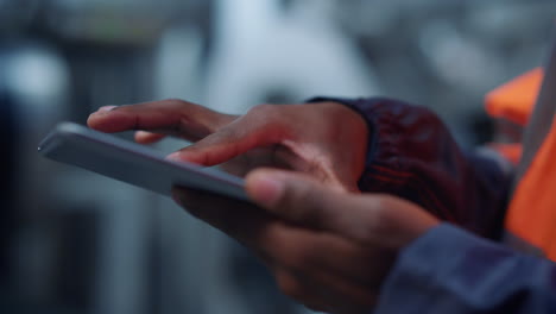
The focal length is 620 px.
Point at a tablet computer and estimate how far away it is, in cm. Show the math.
Location: (133, 163)
Edge pixels: (43, 139), (245, 194)
Size in the image = √((245 − 43)² + (194 − 139)²) = 209 px
Real size ≈ 13.5 cm
Distance from the camera = focal length × real size ÷ size in the image = 620 × 13.5 ÷ 209 = 40.0 cm
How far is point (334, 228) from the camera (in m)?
0.40
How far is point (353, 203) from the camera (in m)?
0.40
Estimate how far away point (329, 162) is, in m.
0.55
